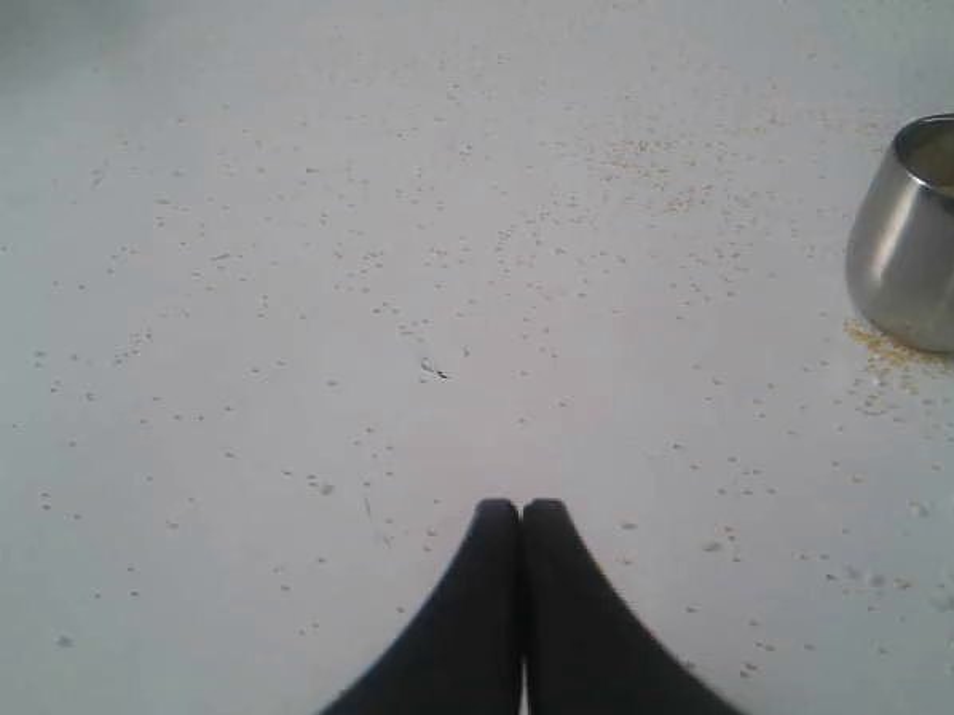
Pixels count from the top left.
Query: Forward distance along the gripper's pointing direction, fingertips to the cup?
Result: 17.8 cm
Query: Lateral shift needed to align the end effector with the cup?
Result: 15.3 cm right
